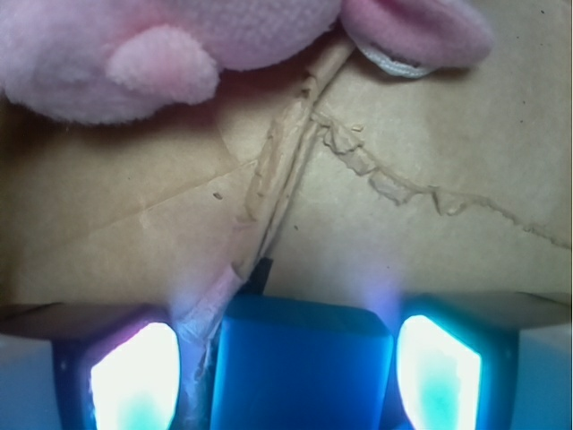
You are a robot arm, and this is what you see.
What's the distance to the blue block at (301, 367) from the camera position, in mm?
About 51 mm
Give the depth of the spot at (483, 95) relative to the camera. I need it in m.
About 0.060 m
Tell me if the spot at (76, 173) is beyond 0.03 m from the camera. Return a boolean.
True
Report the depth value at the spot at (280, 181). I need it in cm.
About 6.2 cm
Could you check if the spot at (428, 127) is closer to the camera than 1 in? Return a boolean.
False
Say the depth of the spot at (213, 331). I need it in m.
About 0.063 m
